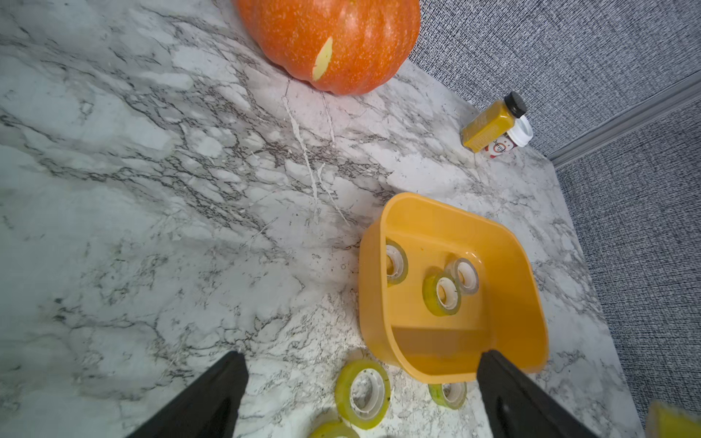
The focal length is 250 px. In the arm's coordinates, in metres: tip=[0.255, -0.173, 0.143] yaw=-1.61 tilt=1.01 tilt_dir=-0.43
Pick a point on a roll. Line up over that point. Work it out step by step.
Roll: at (363, 411)
Spot straight below the gripper: (273, 352)
Offset right in the image ≈ 0.075 m
Offset up in the image ≈ -0.042 m
Image right, in the arm's axes = (cos(yaw), sin(yaw)) = (cos(-1.61), sin(-1.61)) = (-0.039, -0.999)
Image up, in the arm's axes = (-sin(yaw), cos(yaw)) = (0.999, -0.039)
Move = offset right · image right + offset up · image up = 0.075 · (-0.039, -0.999) + (-0.042) · (0.999, -0.039) = (-0.045, -0.073) m
New position = tip + move = (0.255, -0.173) + (-0.045, -0.073) = (0.210, -0.246) m
Distance to move = √((-0.045)² + (-0.073)²) = 0.086 m
Lined up to begin with (within 0.02 m)? 0.086 ≥ 0.02, so no
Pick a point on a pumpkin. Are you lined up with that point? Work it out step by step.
Pumpkin: at (341, 44)
Spot straight below the gripper: (273, 352)
Offset right in the image ≈ 0.008 m
Offset up in the image ≈ 0.256 m
Image right, in the arm's axes = (cos(yaw), sin(yaw)) = (cos(-1.61), sin(-1.61)) = (-0.039, -0.999)
Image up, in the arm's axes = (-sin(yaw), cos(yaw)) = (0.999, -0.039)
Move = offset right · image right + offset up · image up = 0.008 · (-0.039, -0.999) + 0.256 · (0.999, -0.039) = (0.255, -0.018) m
New position = tip + move = (0.255, -0.173) + (0.255, -0.018) = (0.510, -0.191) m
Distance to move = √(0.255² + (-0.018)²) = 0.256 m
Lined up (within 0.02 m)? 0.256 ≥ 0.02, so no
